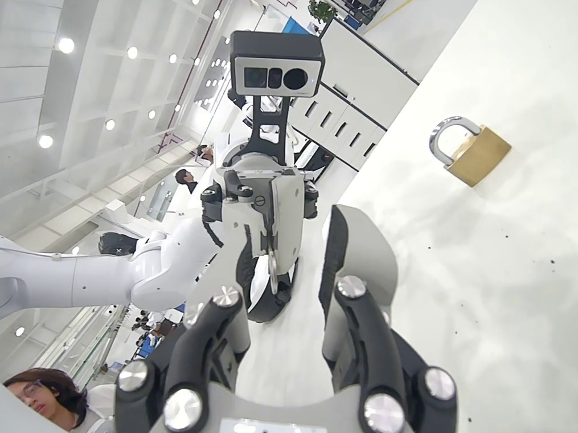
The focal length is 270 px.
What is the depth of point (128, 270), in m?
0.48
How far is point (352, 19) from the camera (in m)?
5.19
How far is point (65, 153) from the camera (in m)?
3.97
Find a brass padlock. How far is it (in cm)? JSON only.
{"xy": [478, 156], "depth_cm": 22.6}
